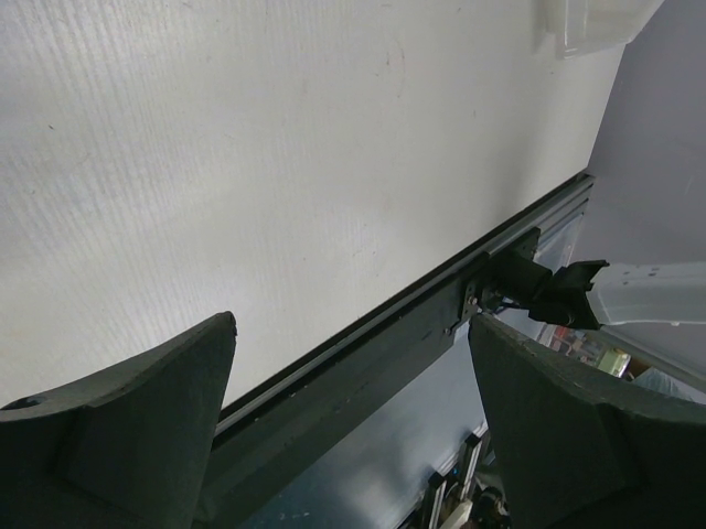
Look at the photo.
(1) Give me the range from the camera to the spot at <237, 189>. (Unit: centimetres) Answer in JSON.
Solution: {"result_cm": 26.9}
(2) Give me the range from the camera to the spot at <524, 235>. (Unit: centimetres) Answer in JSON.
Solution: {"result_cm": 63.8}
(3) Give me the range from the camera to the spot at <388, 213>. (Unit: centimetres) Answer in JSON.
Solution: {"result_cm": 39.0}
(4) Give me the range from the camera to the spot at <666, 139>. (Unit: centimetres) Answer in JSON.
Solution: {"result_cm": 66.7}
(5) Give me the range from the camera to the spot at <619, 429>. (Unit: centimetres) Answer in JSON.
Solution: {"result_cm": 6.4}
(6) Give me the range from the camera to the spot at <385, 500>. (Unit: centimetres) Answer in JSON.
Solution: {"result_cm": 72.8}
